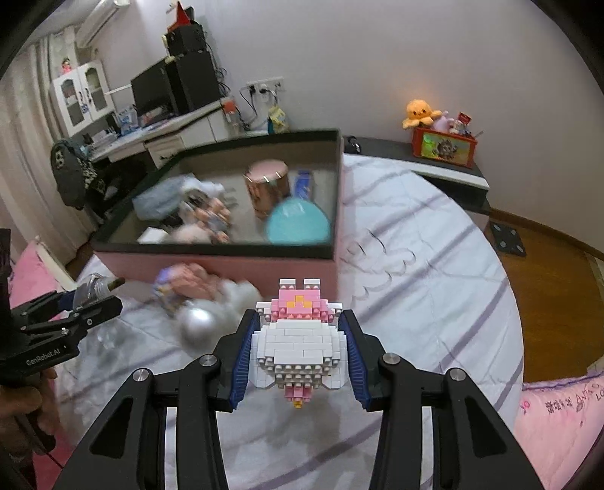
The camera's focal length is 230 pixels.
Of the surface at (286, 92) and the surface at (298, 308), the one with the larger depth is the surface at (286, 92).
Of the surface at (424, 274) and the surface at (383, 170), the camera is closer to the surface at (424, 274).
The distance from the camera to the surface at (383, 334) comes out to 6.0 in.
